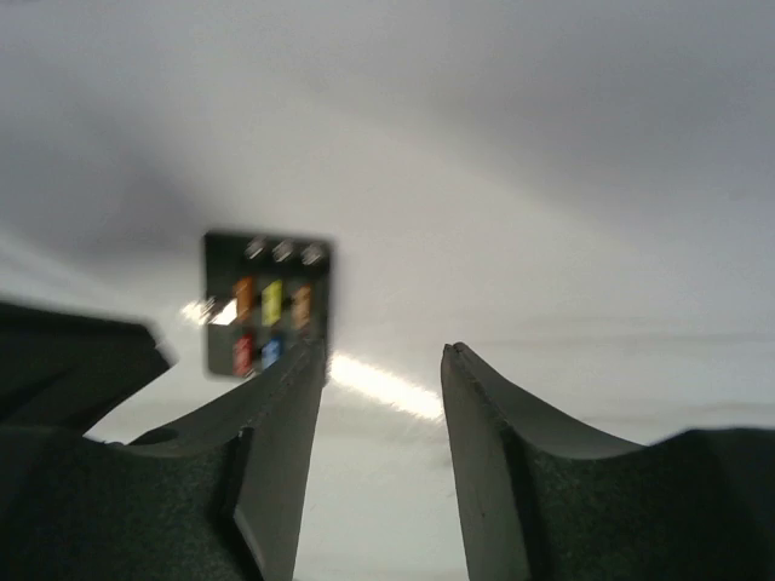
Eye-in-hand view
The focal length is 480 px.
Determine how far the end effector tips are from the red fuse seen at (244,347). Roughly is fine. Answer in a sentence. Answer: The red fuse seen at (244,347) is 117 mm away.
